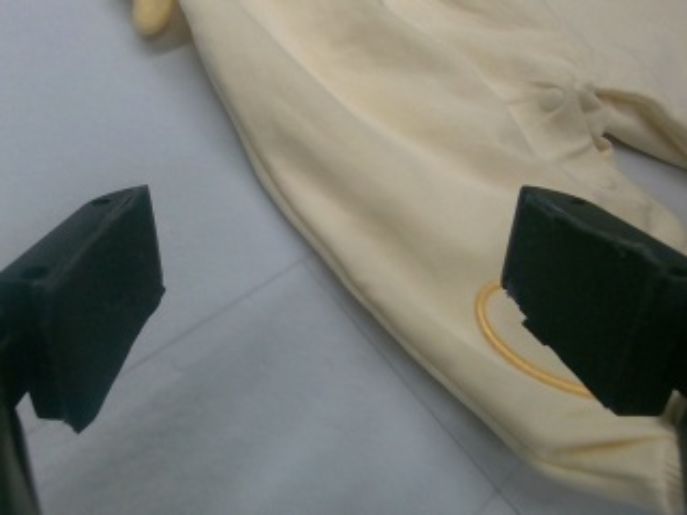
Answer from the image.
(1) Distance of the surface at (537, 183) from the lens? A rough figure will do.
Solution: 18cm
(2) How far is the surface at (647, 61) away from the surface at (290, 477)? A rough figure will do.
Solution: 26cm
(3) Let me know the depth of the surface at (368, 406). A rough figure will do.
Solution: 14cm
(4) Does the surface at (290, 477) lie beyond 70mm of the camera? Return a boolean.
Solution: true
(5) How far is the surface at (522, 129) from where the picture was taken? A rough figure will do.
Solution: 20cm
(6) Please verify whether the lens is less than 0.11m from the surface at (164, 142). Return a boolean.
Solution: false
